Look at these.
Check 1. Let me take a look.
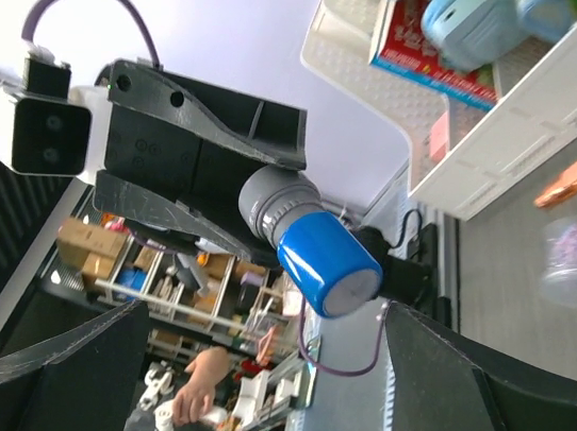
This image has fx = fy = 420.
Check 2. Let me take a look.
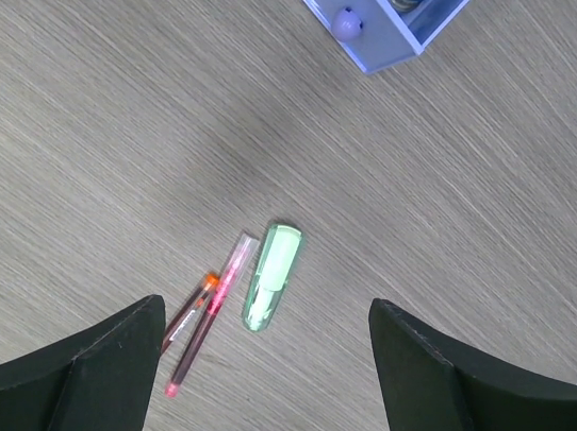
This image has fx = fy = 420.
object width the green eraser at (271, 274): 27 mm.
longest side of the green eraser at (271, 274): 85 mm.
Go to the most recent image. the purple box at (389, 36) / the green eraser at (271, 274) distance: 170 mm.
